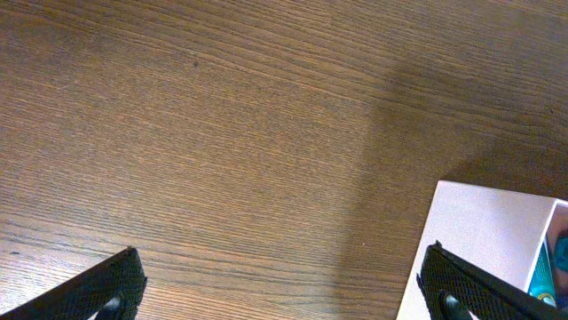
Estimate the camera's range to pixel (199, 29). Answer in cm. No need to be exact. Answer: 22cm
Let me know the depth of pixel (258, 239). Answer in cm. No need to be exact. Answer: 22cm
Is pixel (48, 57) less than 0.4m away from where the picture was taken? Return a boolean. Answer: True
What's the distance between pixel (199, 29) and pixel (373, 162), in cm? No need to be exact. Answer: 17cm
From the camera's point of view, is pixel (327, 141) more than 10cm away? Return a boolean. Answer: True
